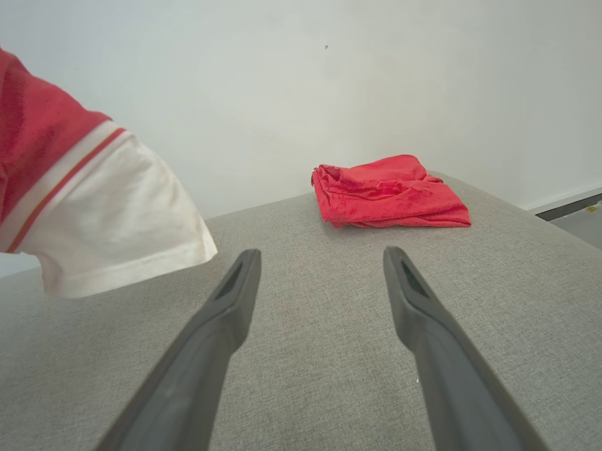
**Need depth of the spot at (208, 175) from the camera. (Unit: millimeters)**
623 millimeters

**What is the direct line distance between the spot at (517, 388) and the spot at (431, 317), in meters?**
0.149 meters

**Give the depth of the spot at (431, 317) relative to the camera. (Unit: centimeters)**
7.8 centimeters

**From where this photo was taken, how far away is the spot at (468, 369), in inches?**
2.5 inches

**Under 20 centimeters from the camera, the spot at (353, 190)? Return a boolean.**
False

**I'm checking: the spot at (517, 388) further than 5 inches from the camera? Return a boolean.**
True

